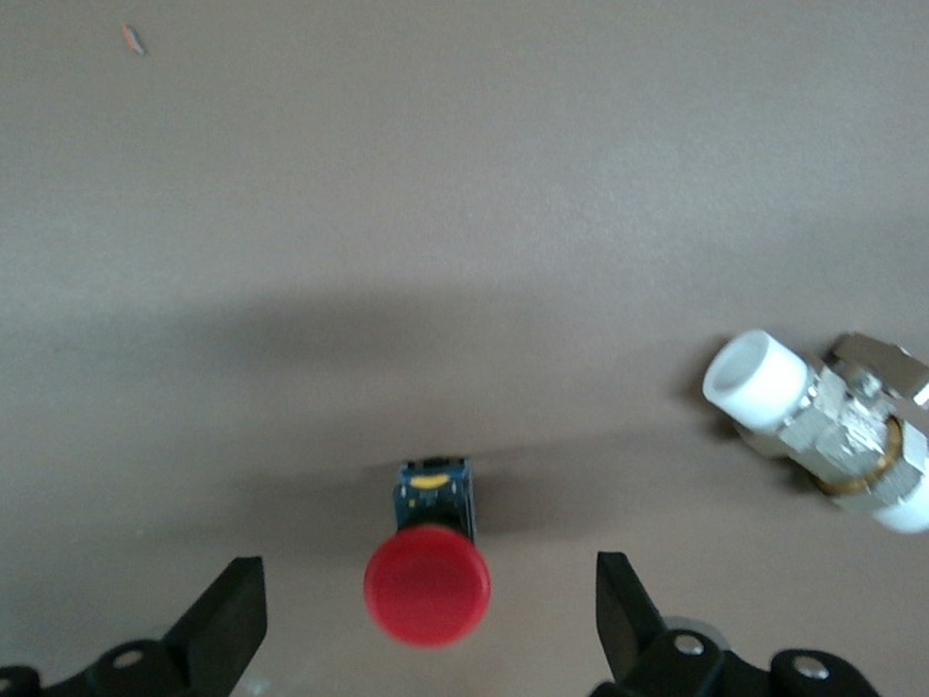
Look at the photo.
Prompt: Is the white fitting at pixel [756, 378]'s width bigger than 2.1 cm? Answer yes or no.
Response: yes

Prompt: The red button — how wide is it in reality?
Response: 3.8 cm wide.

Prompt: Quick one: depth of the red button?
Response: Its depth is about 16.9 cm.

